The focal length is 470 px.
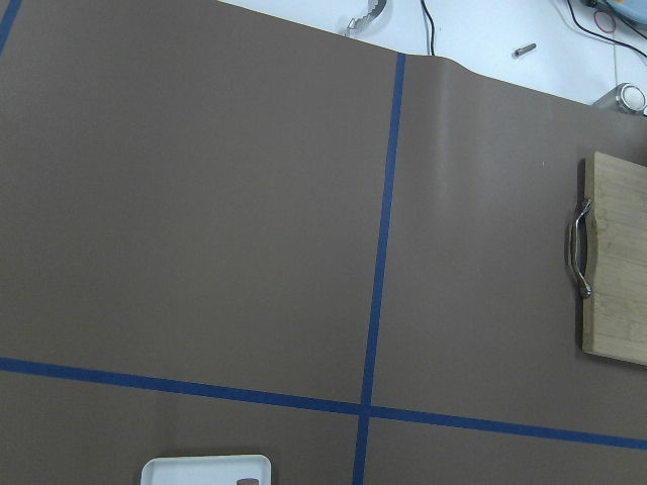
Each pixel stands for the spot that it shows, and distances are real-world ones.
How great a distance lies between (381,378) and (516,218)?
23.8cm

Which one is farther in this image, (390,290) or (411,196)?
(411,196)

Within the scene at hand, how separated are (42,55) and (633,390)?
0.70 meters

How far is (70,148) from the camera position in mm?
436

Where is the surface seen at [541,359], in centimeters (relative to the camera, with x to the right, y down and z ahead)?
(22.9, 12.0, 49.6)

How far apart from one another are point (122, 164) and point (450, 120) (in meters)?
0.35

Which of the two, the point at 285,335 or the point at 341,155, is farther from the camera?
the point at 341,155

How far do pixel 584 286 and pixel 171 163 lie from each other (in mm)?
457

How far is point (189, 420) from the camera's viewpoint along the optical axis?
0.41 meters

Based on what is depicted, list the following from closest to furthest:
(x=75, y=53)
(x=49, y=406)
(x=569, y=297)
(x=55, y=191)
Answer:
1. (x=49, y=406)
2. (x=55, y=191)
3. (x=75, y=53)
4. (x=569, y=297)

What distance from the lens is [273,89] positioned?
49.8 cm

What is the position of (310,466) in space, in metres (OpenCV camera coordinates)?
(-0.012, 0.197, 0.419)

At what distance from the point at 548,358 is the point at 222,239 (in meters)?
0.36

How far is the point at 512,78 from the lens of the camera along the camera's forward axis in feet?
2.33

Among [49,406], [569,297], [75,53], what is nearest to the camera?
[49,406]

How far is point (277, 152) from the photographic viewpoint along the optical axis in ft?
1.58

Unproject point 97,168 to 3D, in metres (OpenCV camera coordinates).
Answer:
(-0.210, -0.072, 0.437)

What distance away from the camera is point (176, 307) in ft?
1.39

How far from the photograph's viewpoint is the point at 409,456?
0.44 meters

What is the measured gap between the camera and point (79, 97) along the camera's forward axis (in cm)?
44.8

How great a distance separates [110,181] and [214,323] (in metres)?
0.16

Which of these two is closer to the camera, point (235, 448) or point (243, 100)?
point (235, 448)

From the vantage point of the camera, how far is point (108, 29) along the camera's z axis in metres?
0.47
